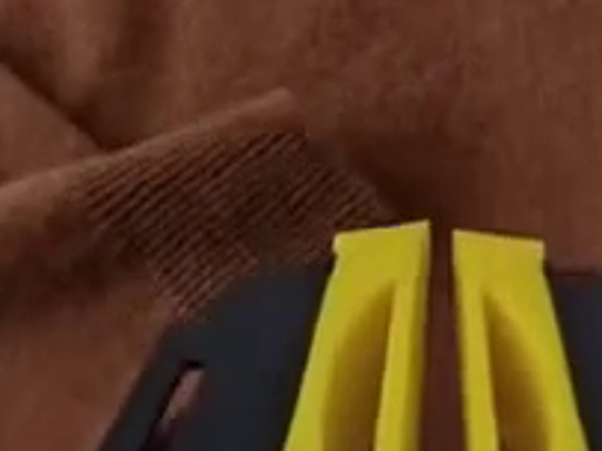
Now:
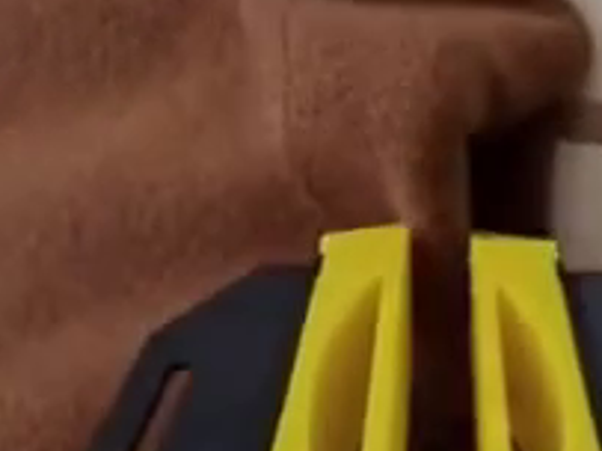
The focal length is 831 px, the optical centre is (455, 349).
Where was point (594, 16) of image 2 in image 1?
out of view
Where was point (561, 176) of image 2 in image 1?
out of view
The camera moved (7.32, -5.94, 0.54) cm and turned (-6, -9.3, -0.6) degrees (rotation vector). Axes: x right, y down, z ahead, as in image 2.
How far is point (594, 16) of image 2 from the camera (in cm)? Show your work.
Match in image 1: out of view, so can't triangulate
Estimated depth ≈ 18.9 cm
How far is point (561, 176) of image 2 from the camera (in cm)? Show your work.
Match in image 1: out of view, so can't triangulate
Estimated depth ≈ 18.7 cm
